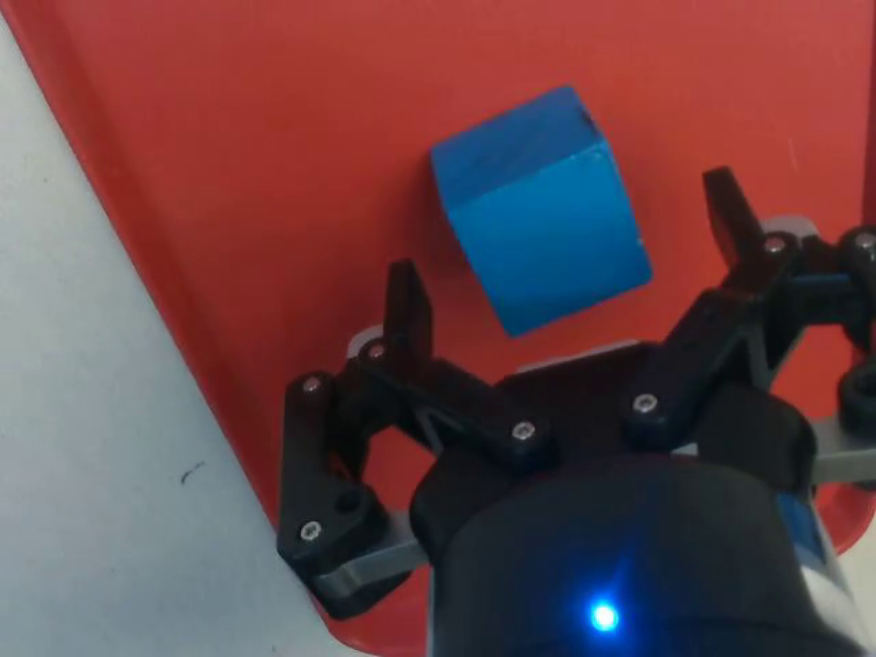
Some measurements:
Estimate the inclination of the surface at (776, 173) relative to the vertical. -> Roughly 89 degrees
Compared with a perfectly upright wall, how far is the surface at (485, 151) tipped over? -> Roughly 0 degrees
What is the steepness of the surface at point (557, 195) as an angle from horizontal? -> Roughly 4 degrees
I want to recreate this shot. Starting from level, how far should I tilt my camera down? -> Roughly 55 degrees
